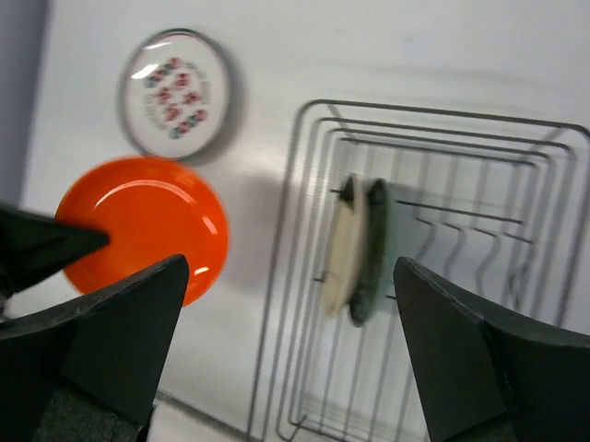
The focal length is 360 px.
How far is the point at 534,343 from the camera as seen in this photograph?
0.064 m

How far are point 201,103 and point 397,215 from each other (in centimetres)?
29.1

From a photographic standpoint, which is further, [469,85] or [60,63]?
[60,63]

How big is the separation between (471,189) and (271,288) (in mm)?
267

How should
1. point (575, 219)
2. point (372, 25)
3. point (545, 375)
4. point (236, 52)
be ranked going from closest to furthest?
point (545, 375), point (575, 219), point (372, 25), point (236, 52)

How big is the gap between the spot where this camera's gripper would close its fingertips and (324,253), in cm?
29.9

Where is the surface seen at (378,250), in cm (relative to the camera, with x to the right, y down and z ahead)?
(6.1, 2.4, 29.4)

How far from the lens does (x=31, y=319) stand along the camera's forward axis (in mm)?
83

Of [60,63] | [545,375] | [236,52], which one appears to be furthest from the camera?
[60,63]

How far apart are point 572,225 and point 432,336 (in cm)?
35.6

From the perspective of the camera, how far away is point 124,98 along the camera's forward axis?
0.505 m

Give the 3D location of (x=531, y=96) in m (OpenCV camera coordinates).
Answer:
(0.237, -0.130, 0.370)

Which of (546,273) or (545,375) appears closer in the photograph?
(545,375)

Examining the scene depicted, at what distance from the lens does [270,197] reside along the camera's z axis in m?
0.464

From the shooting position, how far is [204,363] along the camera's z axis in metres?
0.511

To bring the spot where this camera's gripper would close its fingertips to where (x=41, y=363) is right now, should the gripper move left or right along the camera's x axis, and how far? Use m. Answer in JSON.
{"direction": "left", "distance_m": 0.043}

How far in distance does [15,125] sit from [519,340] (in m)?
0.770

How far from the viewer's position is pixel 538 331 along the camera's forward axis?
0.075 m

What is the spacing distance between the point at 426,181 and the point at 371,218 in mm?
129

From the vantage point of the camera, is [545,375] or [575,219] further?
[575,219]

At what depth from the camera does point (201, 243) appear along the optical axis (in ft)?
1.163

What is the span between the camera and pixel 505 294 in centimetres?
38.7

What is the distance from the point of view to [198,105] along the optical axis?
0.476 meters

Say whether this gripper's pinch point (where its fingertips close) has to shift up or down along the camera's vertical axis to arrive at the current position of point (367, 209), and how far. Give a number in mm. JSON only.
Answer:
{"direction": "up", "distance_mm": 29}

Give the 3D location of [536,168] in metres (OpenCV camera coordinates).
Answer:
(0.243, -0.054, 0.372)

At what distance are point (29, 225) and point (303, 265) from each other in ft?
0.927

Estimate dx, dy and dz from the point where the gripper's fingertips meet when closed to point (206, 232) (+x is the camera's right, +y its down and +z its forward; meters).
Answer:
(-0.089, -0.008, 0.205)
